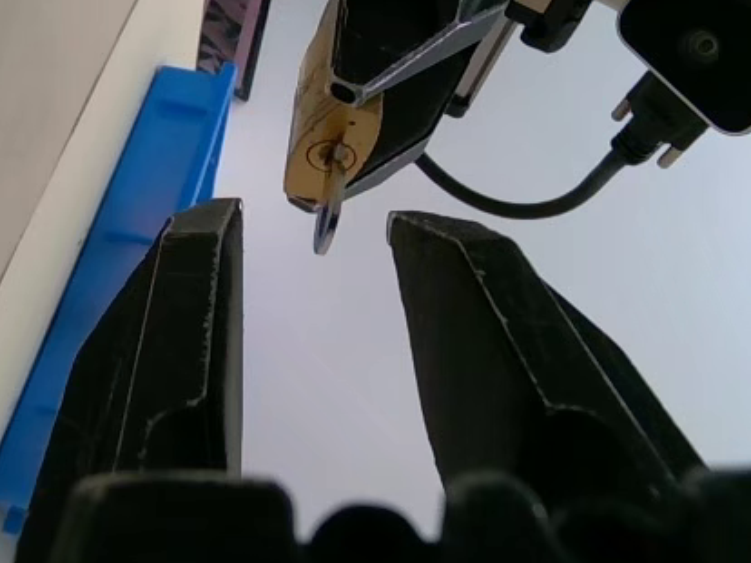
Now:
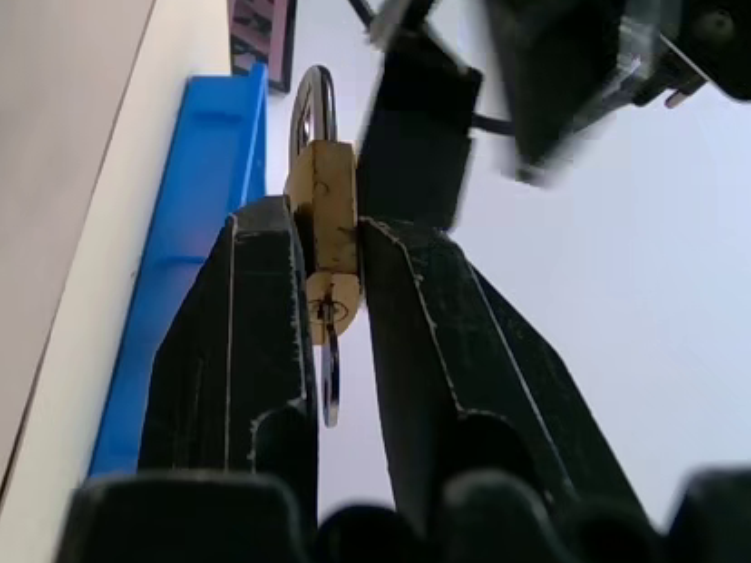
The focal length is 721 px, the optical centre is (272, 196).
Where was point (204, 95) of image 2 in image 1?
[170, 85]
